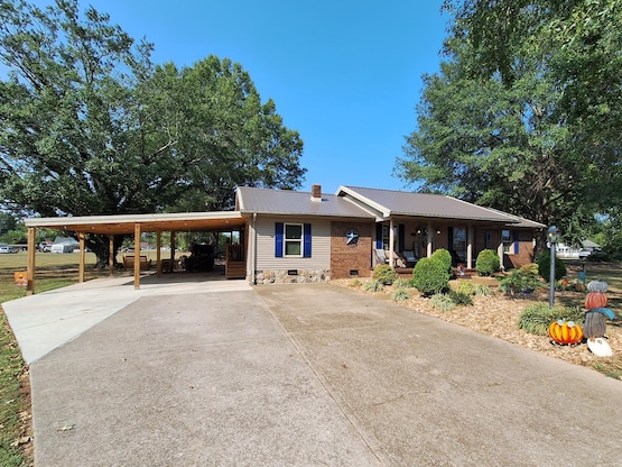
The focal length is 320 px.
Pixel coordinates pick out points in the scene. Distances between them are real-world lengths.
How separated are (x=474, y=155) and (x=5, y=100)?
2577cm

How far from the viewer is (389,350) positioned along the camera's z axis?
15.2ft

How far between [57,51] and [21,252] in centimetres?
6090

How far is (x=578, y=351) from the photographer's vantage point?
4.43 meters

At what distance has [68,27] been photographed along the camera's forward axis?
1906 cm

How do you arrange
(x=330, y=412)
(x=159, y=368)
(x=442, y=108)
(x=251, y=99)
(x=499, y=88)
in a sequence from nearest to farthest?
1. (x=330, y=412)
2. (x=159, y=368)
3. (x=499, y=88)
4. (x=442, y=108)
5. (x=251, y=99)

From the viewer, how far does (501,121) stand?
720 inches

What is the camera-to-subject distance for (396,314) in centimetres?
700

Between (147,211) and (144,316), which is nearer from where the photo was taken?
(144,316)

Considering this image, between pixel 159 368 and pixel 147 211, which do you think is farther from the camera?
pixel 147 211

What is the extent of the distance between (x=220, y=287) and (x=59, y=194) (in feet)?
38.6

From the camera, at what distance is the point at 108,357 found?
4.53 m

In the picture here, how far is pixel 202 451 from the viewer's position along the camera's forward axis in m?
2.42

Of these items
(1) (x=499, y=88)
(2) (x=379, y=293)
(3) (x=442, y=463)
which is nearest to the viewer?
(3) (x=442, y=463)

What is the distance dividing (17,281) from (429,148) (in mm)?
22366

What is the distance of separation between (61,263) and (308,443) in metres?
33.0

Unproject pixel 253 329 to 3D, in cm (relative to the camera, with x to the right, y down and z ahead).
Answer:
(-104, 178, 584)

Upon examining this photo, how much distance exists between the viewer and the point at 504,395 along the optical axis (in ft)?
10.4

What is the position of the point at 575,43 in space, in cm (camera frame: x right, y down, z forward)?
(441, -315, 511)

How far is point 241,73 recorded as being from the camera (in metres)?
27.9

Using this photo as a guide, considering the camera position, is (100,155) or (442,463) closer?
(442,463)

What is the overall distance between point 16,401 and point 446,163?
23318 millimetres

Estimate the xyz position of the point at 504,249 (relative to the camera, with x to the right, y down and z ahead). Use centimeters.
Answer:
(1049, 90, 1638)
